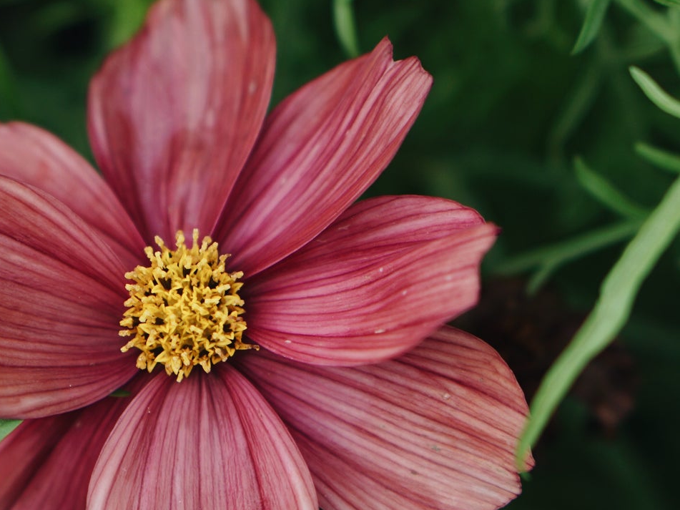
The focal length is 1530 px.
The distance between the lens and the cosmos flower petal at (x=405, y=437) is 16 centimetres.
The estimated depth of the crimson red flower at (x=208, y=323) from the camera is 17 centimetres.
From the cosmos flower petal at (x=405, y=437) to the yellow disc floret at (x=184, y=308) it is 3 centimetres.
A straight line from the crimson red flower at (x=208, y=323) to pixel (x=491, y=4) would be 7 centimetres long.
